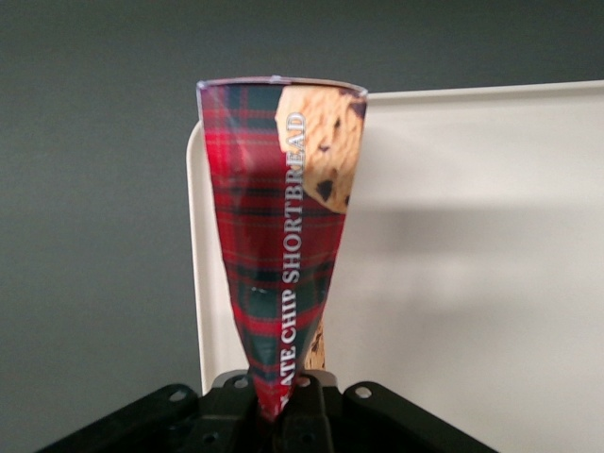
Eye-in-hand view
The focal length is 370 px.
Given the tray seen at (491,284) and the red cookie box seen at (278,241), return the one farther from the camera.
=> The tray.
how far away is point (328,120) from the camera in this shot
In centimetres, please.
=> 7.9 cm.
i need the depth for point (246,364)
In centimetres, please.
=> 25.0 cm.
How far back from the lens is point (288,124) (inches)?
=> 3.0 in.
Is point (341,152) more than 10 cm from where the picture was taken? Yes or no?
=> No.
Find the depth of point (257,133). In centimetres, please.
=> 7.6 cm.
